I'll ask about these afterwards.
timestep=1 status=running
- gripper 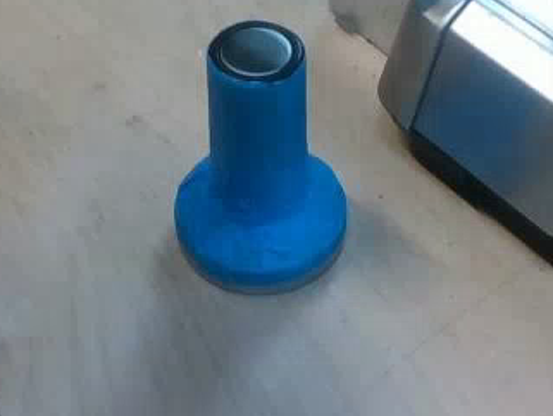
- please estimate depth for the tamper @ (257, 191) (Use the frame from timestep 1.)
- 11.2 inches
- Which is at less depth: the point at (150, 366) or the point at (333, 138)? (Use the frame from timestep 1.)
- the point at (150, 366)
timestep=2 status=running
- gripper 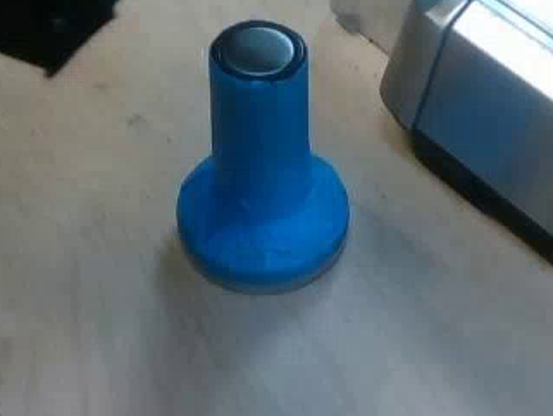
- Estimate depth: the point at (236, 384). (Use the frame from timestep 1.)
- 11.0 inches
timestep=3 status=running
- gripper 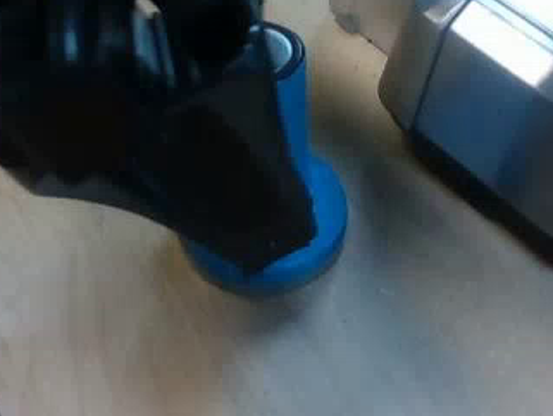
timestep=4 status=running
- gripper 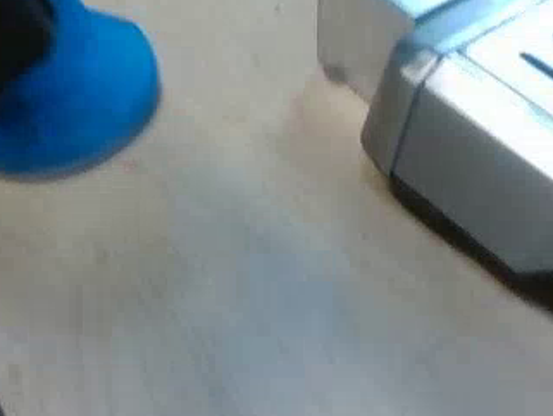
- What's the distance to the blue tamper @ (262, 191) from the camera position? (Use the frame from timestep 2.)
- 11.2 inches
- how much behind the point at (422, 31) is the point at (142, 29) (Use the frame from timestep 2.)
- 2.9 inches
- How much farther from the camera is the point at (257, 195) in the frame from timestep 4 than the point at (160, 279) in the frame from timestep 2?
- 2.3 inches
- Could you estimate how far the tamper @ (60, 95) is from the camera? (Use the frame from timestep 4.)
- 9.2 inches
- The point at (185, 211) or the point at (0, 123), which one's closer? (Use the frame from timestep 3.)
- the point at (0, 123)
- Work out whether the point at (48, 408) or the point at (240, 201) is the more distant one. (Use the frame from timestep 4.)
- the point at (240, 201)
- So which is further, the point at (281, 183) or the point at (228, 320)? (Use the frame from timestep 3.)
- the point at (228, 320)
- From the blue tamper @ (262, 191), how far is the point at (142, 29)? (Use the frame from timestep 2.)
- 4.7 inches
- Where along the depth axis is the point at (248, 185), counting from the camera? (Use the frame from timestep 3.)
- 8.8 inches
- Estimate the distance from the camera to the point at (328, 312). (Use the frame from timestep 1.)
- 11.6 inches
